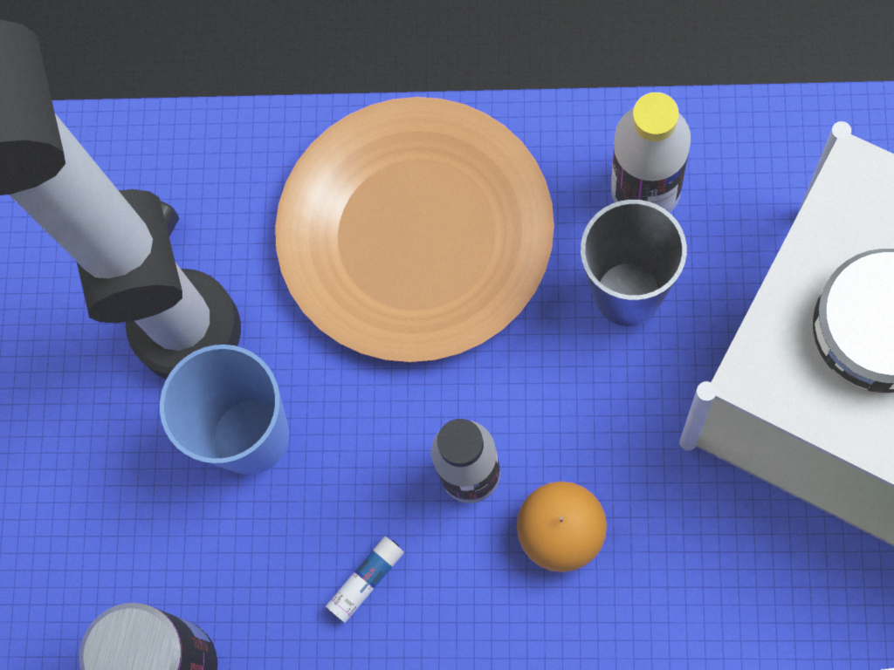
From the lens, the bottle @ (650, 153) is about 1.09 m away.
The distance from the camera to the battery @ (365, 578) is 1.13 m.
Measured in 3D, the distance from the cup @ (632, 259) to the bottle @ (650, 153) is 0.11 m.
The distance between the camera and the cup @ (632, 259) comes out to 1.18 m.
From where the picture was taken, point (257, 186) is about 1.23 m away.
